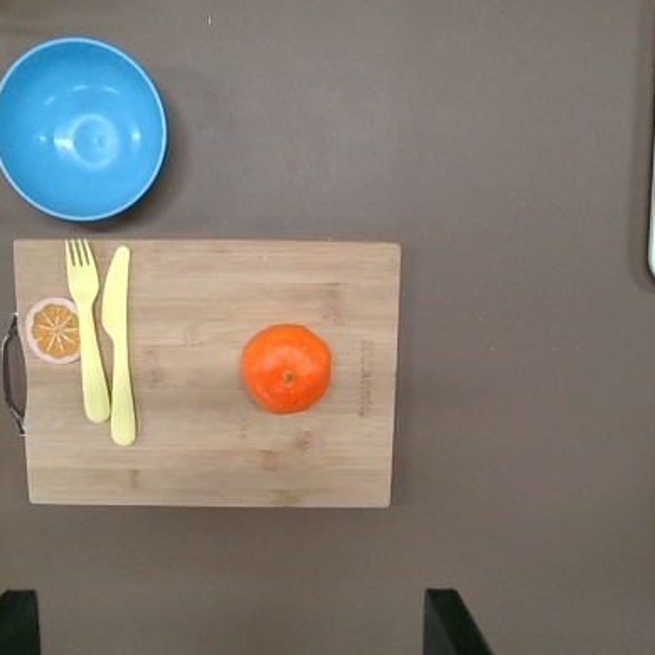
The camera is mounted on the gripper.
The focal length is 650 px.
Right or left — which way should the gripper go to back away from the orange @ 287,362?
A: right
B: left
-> B
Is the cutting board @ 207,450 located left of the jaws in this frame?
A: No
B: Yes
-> B
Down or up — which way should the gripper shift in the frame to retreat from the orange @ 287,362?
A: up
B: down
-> B
